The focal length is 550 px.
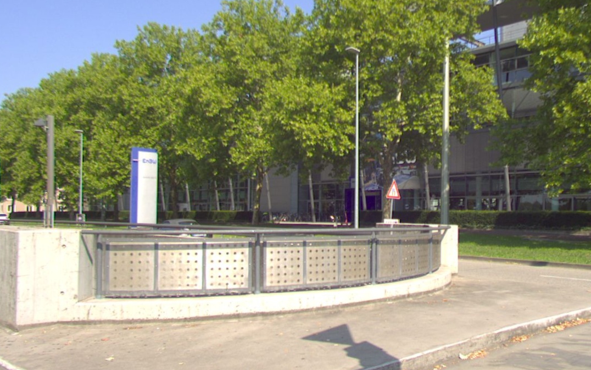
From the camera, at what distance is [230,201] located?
70.9 m

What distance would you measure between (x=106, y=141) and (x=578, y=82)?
38015mm

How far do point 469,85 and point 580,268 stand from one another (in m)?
17.2

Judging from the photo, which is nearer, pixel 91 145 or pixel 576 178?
pixel 576 178

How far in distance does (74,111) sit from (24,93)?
90.5 feet

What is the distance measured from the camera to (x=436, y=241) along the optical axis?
926 centimetres

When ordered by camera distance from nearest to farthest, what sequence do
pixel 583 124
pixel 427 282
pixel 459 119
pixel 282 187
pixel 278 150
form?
pixel 427 282, pixel 583 124, pixel 278 150, pixel 459 119, pixel 282 187

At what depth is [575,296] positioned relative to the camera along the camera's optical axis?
833cm

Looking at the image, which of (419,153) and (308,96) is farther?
(419,153)

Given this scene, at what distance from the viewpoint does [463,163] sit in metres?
50.8

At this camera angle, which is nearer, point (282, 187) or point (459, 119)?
point (459, 119)

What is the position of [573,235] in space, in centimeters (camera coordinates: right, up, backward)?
(1583, -275, -2964)

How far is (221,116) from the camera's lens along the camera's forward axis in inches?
1606

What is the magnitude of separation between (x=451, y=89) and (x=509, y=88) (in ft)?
66.1

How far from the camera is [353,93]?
28.4 m

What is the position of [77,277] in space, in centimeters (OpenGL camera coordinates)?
(-241, -101, -642)

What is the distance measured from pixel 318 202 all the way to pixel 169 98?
25.5 metres

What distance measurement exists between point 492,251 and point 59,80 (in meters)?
67.7

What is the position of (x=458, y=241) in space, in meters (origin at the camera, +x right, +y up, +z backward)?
(3.43, -1.15, -11.20)

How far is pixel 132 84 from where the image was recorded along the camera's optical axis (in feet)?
158

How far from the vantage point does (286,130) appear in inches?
1095

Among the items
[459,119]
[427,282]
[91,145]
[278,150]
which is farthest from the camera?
[91,145]

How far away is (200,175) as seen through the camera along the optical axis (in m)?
39.9
